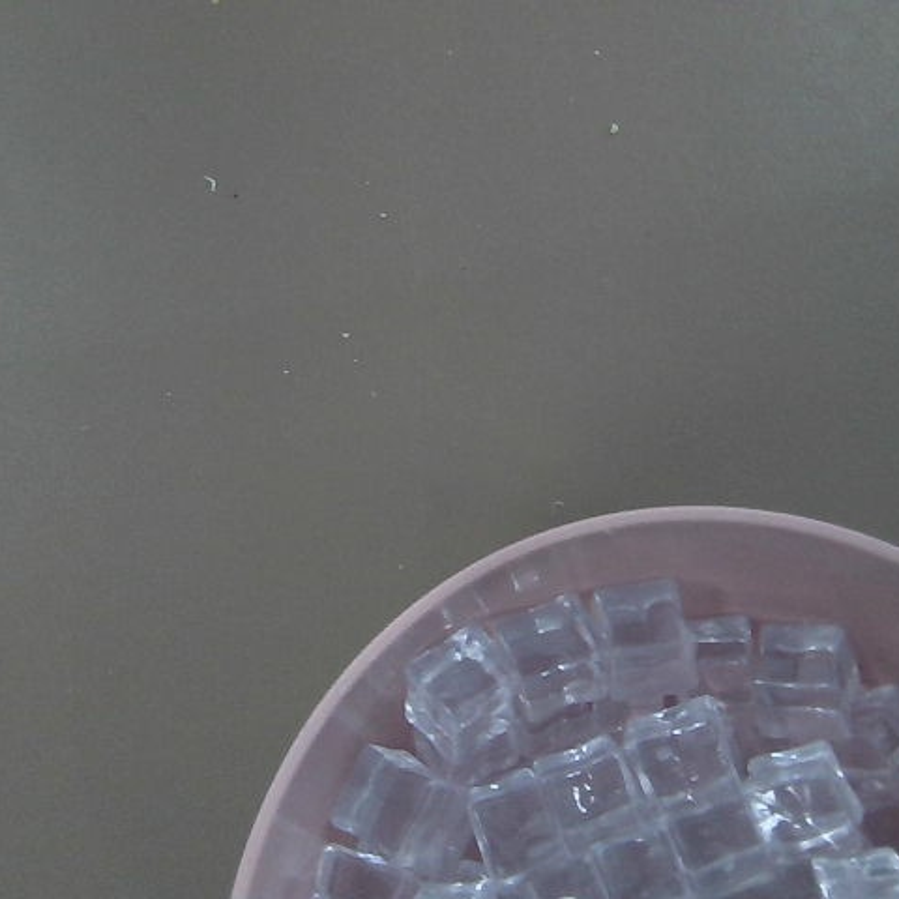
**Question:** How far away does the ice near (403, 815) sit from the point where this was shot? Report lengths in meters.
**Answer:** 0.210

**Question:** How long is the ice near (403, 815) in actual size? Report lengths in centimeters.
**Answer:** 3.4

